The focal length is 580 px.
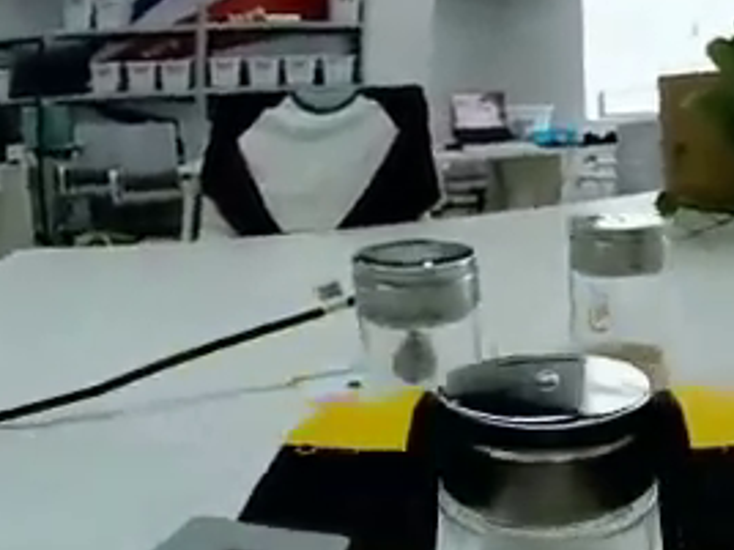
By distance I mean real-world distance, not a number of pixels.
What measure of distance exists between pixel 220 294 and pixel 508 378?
22.55 inches

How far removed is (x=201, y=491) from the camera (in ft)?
0.94

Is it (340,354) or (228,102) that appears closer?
(340,354)

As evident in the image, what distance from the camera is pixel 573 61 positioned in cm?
397.7

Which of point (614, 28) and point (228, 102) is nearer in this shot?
point (228, 102)

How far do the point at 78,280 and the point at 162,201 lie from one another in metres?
3.50

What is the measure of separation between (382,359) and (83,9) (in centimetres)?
526.3

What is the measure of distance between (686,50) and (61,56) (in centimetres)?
393.5

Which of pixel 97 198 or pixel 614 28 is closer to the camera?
pixel 614 28

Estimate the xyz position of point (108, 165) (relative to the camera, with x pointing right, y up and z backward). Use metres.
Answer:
(-2.154, 0.728, -4.322)

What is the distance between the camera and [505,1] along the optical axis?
16.025 feet

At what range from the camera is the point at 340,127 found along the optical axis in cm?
109.5

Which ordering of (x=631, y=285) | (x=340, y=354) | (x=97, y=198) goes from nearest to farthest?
1. (x=631, y=285)
2. (x=340, y=354)
3. (x=97, y=198)

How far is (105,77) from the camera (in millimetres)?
4499

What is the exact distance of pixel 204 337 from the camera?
512 mm

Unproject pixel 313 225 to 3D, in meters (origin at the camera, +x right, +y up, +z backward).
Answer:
(-0.100, 0.087, -1.070)

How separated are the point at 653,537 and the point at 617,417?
0.03 metres

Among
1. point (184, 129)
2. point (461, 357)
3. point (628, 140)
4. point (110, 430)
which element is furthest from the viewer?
point (184, 129)

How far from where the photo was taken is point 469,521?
105mm

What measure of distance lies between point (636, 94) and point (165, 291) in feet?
11.57

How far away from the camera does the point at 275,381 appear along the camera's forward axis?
16.60 inches

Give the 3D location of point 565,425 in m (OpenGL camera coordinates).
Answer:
(0.032, -0.027, -0.094)

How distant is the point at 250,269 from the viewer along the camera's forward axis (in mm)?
765
